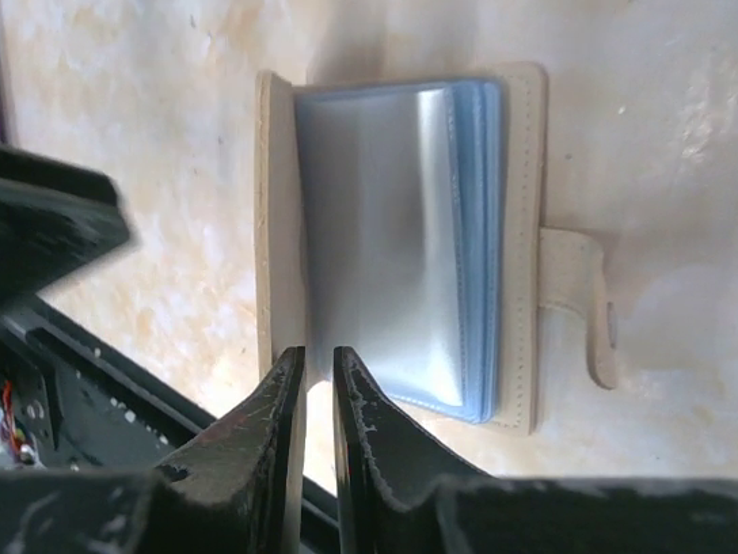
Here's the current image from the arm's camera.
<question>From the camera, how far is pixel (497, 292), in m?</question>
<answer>0.165 m</answer>
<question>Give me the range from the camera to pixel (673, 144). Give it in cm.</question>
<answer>13.3 cm</answer>
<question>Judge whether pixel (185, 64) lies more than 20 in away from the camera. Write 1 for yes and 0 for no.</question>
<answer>0</answer>
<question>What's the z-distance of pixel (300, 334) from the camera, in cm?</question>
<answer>19.2 cm</answer>
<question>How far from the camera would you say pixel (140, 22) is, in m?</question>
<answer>0.243 m</answer>
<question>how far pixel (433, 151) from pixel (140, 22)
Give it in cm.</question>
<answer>16.4 cm</answer>
